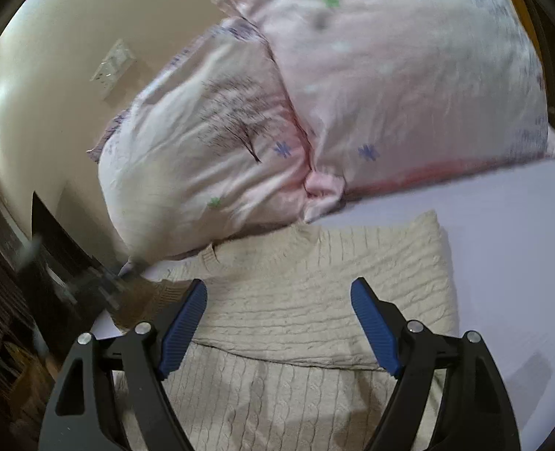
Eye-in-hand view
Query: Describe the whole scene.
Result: A beige piece of clothing is spread out on a pale, cloth-covered surface, with two black gripper fingers in front of it. Behind it is a large shape covered in pale patterned fabric, and a plain wall shows at the upper left. A blurry dark object is at the left edge.
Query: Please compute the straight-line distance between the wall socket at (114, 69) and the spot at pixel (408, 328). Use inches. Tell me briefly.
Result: Best guess: 25.9 in.
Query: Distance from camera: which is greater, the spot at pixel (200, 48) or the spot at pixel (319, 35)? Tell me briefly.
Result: The spot at pixel (200, 48), I'd say.
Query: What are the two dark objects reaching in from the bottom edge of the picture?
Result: They are the black fingers of a gripper.
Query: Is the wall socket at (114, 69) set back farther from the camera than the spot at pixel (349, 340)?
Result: yes
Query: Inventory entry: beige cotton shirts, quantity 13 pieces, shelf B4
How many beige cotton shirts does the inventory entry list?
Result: 13 pieces
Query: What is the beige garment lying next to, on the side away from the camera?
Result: It is lying next to a large bulky shape covered in white fabric with a floral and star pattern.
